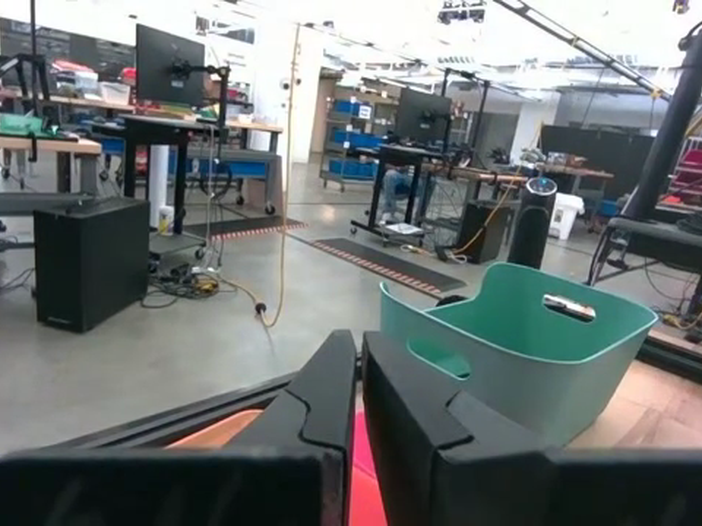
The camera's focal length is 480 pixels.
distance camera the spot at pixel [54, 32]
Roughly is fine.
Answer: ~4.2 meters
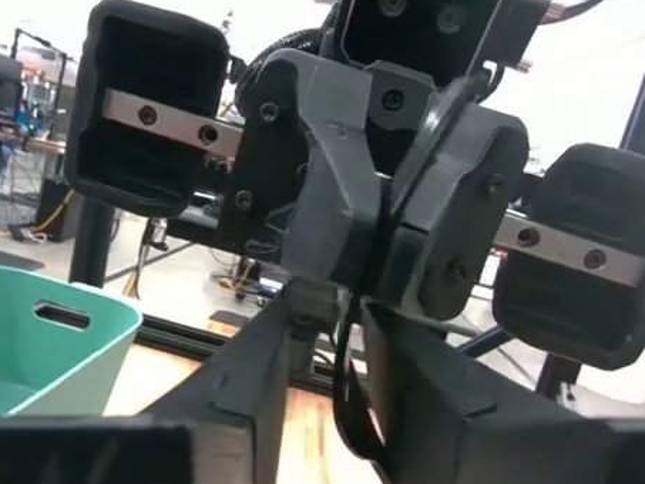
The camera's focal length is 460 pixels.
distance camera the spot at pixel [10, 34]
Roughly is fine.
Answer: ~4.3 meters
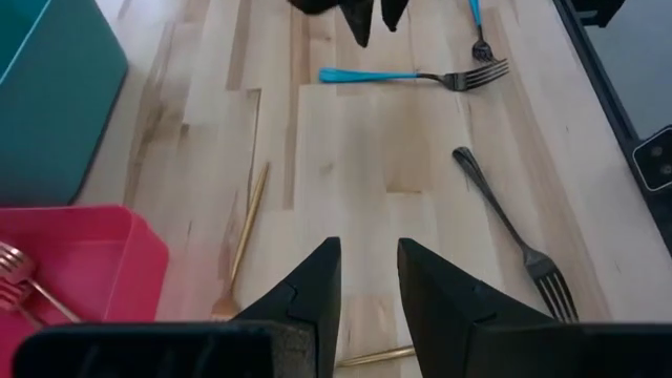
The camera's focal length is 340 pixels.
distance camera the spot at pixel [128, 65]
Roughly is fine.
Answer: ~0.4 meters
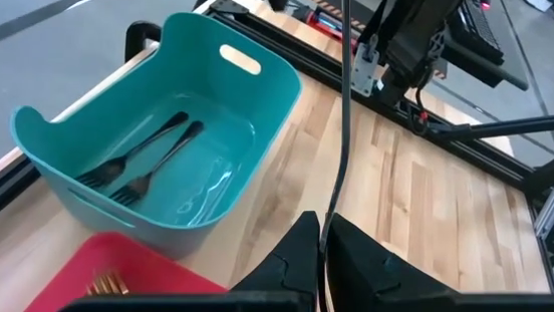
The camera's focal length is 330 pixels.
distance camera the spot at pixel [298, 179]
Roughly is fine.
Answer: ~0.5 meters
